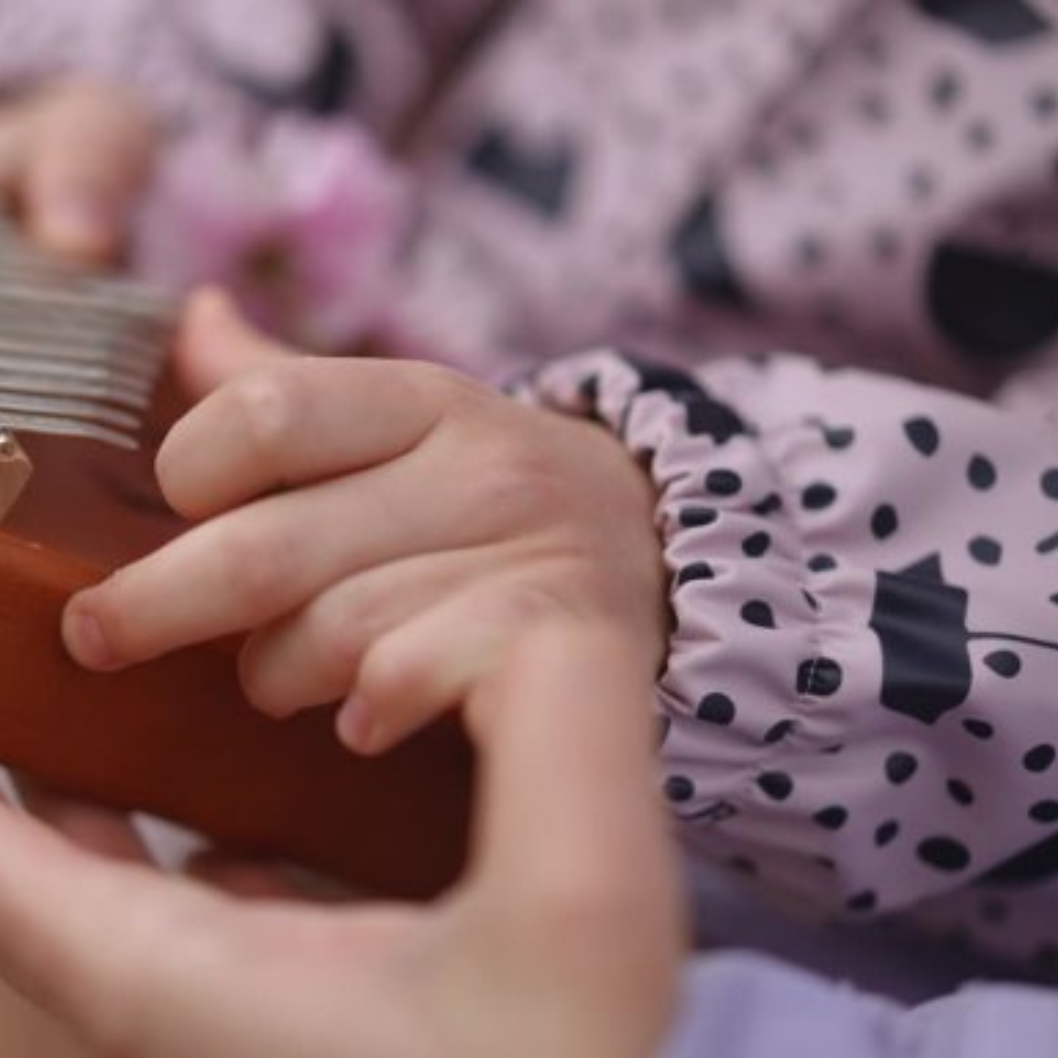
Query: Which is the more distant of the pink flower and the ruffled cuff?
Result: I think the pink flower.
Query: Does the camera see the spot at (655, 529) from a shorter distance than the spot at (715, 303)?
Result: Yes
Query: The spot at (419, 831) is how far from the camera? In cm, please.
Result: Its depth is about 35.3 centimeters.
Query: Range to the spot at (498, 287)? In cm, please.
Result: The camera is 51.2 centimeters from the spot at (498, 287).
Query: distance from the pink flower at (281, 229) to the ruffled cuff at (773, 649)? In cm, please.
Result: 20.8 centimeters or so.
